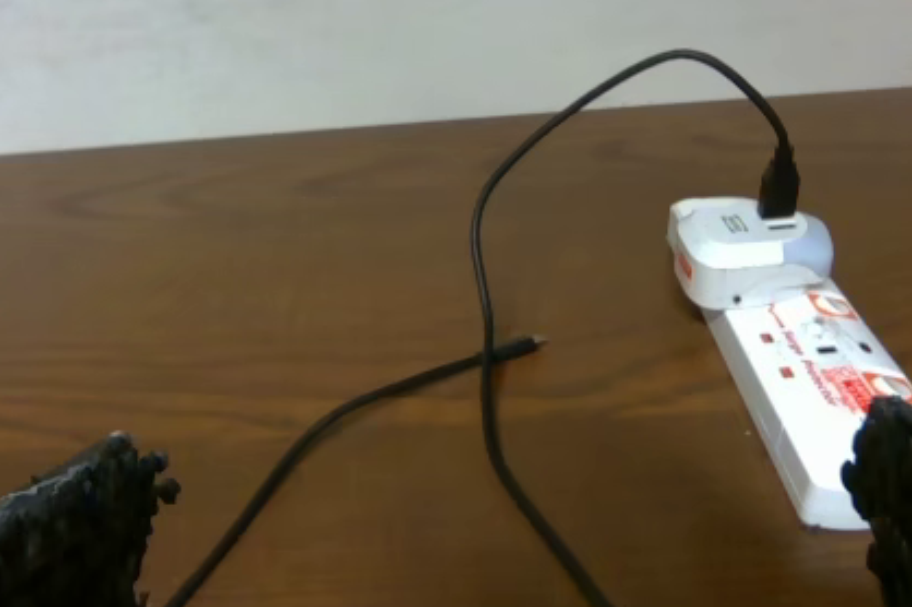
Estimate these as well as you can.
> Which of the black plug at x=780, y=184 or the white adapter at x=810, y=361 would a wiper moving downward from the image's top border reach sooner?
the black plug
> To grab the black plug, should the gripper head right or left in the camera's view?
right
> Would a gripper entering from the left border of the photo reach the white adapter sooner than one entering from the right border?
no
